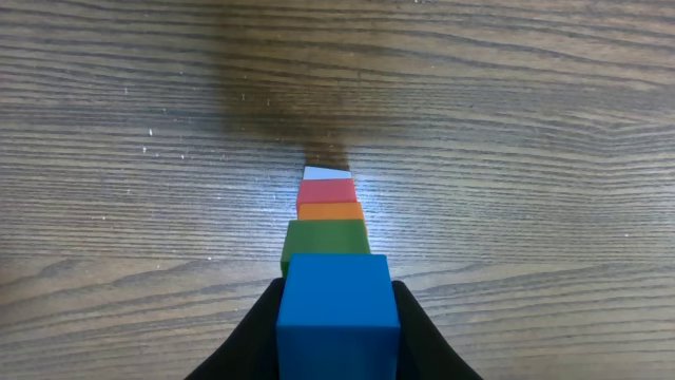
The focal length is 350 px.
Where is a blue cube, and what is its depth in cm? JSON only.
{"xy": [339, 326], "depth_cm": 7.3}
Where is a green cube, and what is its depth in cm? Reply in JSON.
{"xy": [314, 236], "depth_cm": 11.7}
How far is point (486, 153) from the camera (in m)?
0.194
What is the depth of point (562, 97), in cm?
18.4
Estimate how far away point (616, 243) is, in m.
0.217
